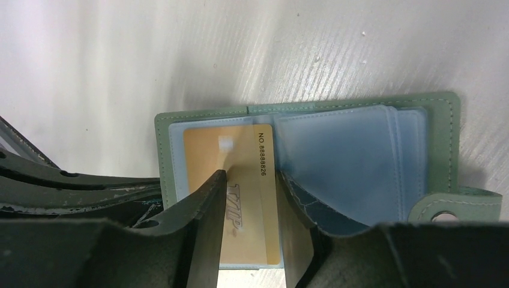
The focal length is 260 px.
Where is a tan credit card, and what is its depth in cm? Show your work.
Location: (234, 148)
Edge pixels: (227, 126), (236, 264)
Apparent span = √((236 − 227)² + (264 − 126)²) = 138 px
Real span ≈ 8.1 cm
Distance = focal length × real span / apparent span = 260 × 8.1 / 138 = 15.3 cm
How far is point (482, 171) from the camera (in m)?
0.106
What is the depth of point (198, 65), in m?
0.172
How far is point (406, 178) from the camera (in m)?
0.116
